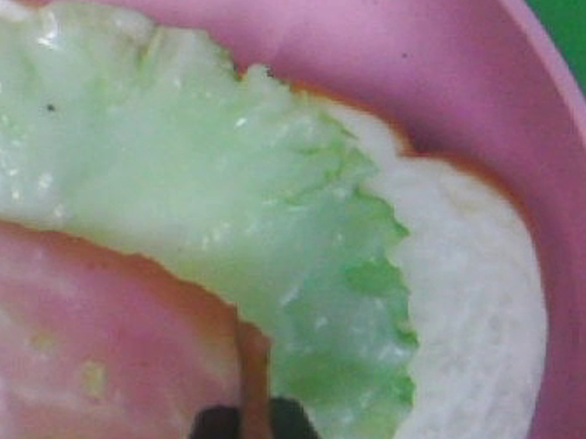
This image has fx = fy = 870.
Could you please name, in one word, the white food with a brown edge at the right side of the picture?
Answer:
Bread
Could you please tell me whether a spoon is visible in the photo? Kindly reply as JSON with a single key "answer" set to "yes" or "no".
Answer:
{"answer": "no"}
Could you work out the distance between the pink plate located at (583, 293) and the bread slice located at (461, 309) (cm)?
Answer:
2.5 cm
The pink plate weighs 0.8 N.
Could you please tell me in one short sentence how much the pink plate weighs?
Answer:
The pink plate weighs 0.8 N.
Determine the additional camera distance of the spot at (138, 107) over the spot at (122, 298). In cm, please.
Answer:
2.1 cm
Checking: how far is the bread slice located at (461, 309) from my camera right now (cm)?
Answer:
16.7 cm
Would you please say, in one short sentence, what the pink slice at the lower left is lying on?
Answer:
The pink slice is lying on a green lettuce leaf.
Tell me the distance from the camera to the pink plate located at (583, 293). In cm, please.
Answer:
17.3 cm
